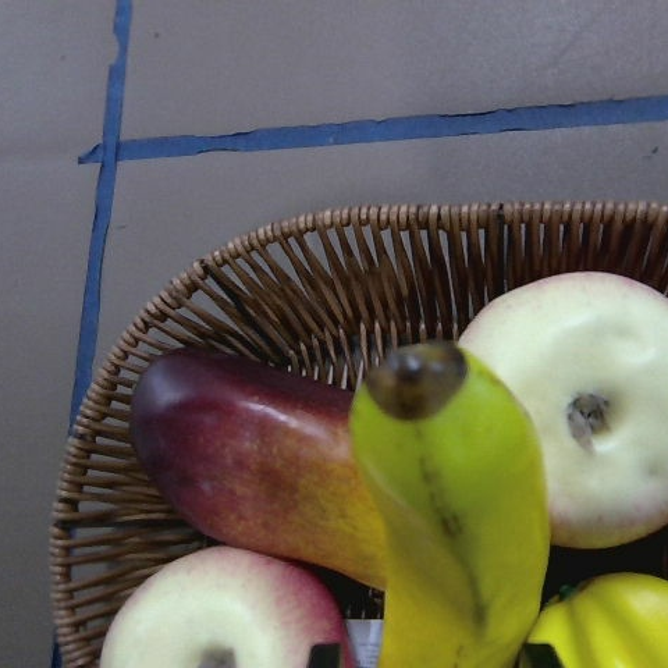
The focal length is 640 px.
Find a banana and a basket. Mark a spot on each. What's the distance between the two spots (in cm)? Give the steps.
Banana: pixel (446, 446), depth ≈ 11.3 cm
Basket: pixel (312, 292), depth ≈ 24.3 cm
Gap across the image ≈ 5.0 cm
Depth gap = 24.3 - 11.3 = 13.0 cm
Total distance = √(gap across the image² + depth gap²) = √(5.0² + 13.0²) = 13.9 cm
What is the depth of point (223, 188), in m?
0.289
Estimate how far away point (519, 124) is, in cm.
25.8
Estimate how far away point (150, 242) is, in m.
0.296
